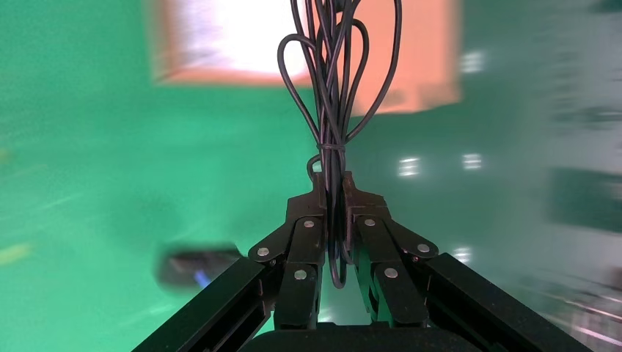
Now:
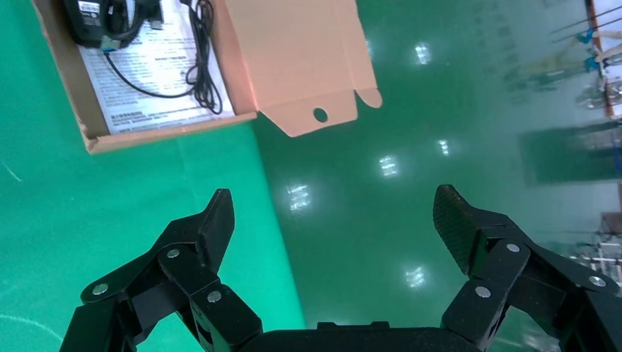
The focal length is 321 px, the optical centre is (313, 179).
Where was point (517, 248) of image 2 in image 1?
on the gripper
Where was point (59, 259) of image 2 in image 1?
[251, 152]
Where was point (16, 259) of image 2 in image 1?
[218, 138]
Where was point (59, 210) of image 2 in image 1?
[263, 101]
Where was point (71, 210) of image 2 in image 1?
[273, 104]
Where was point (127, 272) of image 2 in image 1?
on the gripper
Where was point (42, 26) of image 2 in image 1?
out of view
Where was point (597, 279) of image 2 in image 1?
on the gripper
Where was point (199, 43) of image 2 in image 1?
out of view
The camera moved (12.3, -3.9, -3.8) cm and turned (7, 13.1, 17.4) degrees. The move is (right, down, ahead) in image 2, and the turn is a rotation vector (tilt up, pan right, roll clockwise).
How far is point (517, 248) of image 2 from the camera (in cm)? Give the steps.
Match in image 1: it moves with the camera, so can't triangulate
Estimated depth ≈ 9.7 cm
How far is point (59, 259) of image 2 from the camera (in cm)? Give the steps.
Match in image 1: (251, 152)
Lens distortion: small
With the camera's turn undone = (251, 152) rotated by (-7, -13.1, -17.4) degrees = (171, 223)
Shift in x = 171 - 59 = 112 px
Pixels from centre = 171 - 313 = -142 px
Depth = (focal length · move right - pixels from centre · move ahead) / shift = (321 · 12.3 - (-142) · (-3.8)) / 112 = (3948.3 - 539.6) / 112 = 3408.7 / 112 = 30.4 cm
